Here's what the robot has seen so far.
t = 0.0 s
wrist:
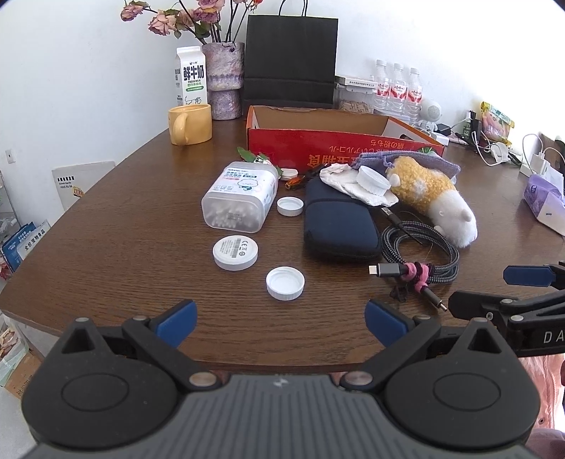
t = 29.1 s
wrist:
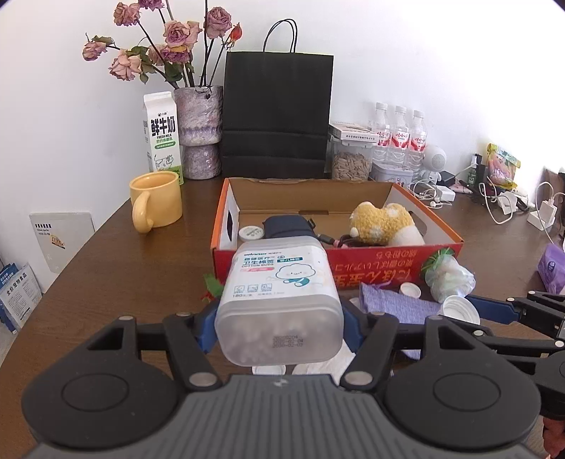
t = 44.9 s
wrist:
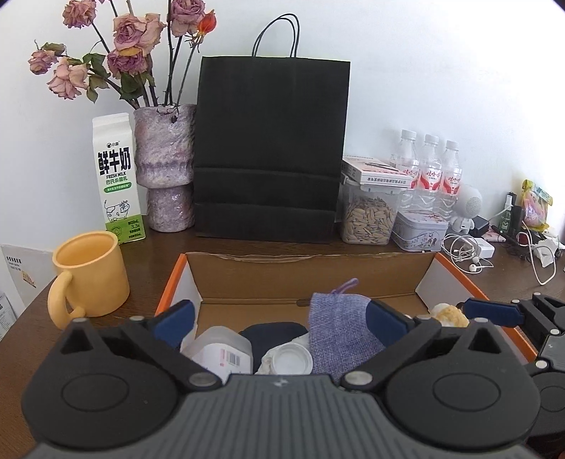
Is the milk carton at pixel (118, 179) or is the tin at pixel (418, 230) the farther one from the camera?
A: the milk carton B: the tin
B: the tin
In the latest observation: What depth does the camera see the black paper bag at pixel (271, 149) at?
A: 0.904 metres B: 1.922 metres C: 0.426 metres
C: 0.426 metres
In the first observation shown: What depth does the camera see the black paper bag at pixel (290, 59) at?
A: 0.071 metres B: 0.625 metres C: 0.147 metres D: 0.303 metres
B: 0.625 metres
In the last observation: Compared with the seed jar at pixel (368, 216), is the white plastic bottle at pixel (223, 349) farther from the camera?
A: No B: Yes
A: No
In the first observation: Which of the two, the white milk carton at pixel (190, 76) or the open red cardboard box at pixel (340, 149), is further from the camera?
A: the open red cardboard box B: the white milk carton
B: the white milk carton
